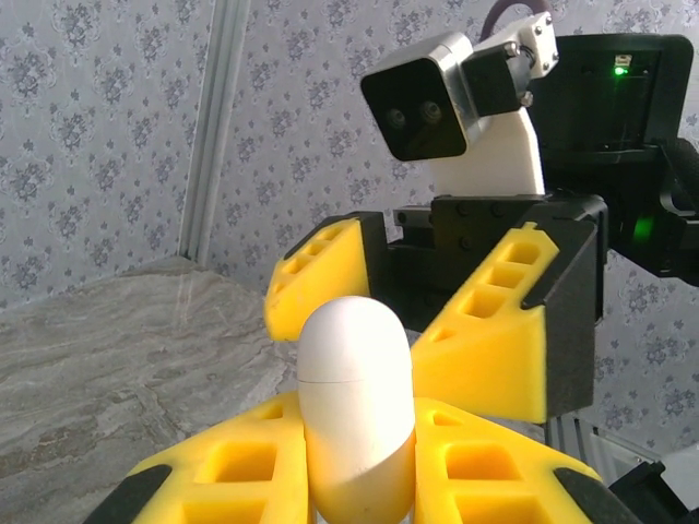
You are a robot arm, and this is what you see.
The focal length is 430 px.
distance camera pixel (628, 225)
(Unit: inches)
Roughly 9.1 inches.
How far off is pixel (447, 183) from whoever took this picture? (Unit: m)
Roughly 0.193 metres.
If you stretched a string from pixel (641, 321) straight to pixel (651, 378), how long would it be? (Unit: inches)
Roughly 3.6 inches.
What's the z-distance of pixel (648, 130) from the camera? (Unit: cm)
Roughly 21.1 centimetres.
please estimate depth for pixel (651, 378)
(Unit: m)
Roughly 0.644 metres.
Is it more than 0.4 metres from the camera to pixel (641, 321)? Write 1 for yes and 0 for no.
1
